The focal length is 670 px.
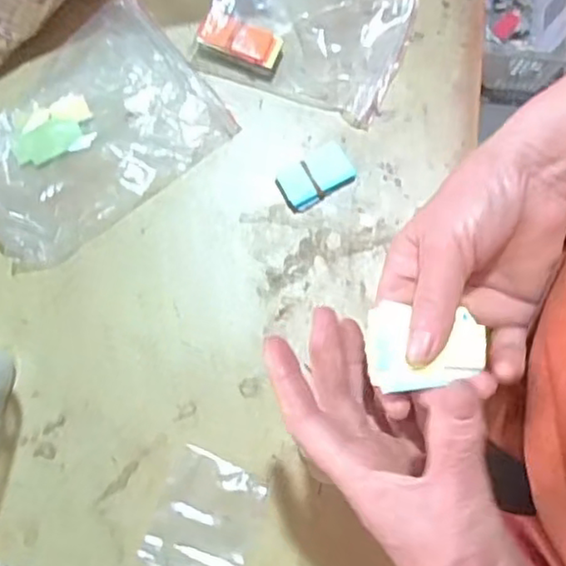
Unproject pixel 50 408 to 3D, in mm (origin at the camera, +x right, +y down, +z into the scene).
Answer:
(-189, 102, 544)

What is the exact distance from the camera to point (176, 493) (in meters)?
0.529

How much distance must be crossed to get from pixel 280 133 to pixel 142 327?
0.669 feet

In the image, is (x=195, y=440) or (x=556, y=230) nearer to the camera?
(x=556, y=230)

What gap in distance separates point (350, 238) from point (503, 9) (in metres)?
1.090

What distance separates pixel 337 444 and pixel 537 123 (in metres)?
0.181

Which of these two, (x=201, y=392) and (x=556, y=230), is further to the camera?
(x=201, y=392)

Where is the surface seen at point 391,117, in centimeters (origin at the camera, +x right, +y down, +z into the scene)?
(9.5, -14.4, 58.2)

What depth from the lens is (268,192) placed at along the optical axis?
573mm

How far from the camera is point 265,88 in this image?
58.8cm

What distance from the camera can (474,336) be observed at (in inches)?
12.57

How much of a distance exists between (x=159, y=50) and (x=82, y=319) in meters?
0.240

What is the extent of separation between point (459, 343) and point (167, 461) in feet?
0.987

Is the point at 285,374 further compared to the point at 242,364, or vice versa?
the point at 242,364

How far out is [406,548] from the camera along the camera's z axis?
11.48 inches

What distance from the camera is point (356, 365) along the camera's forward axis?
0.363 m

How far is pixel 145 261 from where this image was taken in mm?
565

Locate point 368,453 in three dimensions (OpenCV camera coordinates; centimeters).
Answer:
(4.0, 8.1, 31.6)

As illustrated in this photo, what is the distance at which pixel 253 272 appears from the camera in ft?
1.841

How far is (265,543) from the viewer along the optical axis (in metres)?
0.520

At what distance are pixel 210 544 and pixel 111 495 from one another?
0.087m
